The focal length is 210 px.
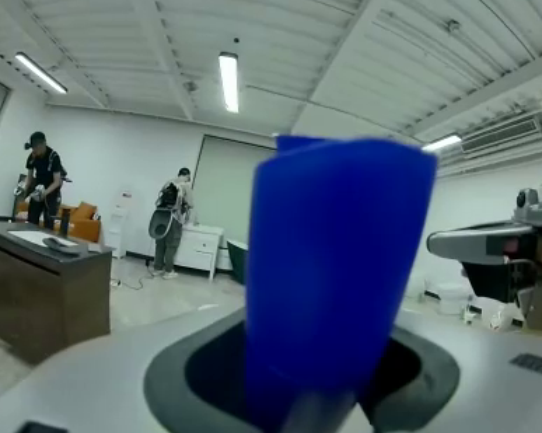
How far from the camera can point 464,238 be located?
14.9cm

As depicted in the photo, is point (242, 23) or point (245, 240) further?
point (245, 240)

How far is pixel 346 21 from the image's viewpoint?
1294mm

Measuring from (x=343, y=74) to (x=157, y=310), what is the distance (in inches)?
126.02

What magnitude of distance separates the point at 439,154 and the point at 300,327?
445.5 centimetres

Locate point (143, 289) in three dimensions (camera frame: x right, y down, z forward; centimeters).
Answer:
(-152.8, 88.4, 233.9)

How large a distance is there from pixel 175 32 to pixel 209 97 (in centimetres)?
130.3

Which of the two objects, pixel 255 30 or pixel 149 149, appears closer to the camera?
pixel 255 30

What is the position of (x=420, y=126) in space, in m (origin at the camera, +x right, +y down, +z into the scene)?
(2.142, -1.273, 2.424)

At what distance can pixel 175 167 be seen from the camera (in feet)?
12.101

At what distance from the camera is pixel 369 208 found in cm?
5.4

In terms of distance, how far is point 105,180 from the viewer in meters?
3.460

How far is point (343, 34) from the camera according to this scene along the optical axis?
4.648 feet

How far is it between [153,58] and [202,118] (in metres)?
1.409

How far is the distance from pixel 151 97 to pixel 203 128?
109.1 centimetres

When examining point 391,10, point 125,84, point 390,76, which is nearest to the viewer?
point 391,10

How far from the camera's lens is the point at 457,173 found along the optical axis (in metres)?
3.102

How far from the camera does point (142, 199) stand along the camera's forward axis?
140.85 inches

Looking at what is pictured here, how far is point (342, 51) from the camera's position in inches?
58.87

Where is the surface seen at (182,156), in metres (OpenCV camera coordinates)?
(-1.646, -1.085, 3.708)

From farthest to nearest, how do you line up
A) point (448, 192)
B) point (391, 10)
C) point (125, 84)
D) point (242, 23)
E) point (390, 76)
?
point (448, 192) > point (125, 84) > point (390, 76) > point (242, 23) > point (391, 10)

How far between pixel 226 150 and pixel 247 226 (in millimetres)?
1490

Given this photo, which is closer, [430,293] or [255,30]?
[255,30]
